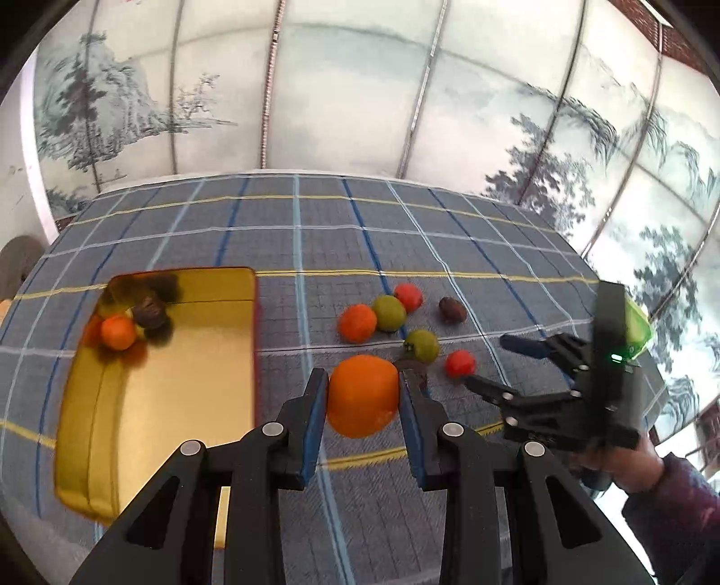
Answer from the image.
The depth of the orange at x=363, y=395 is 10.6 centimetres.
From the viewpoint of this photo, the dark fruit at x=151, y=314 is 21.3 centimetres away.
The distance from the camera to the folding screen at x=342, y=99 is 69.7 centimetres.
Seen from the camera, pixel x=386, y=492 lies at a depth of 17.4 centimetres.
From the camera's viewpoint, the closer of pixel x=200, y=289 and pixel x=437, y=491 is pixel x=437, y=491.
The 3D distance between the orange at x=363, y=395 and the folding screen at x=342, y=99 comes to 90.6 centimetres.
Of pixel x=515, y=407 and pixel x=233, y=232, the camera is closer to pixel x=515, y=407.
Seen from the camera, pixel x=564, y=349 lies at a depth of 21.5 centimetres.
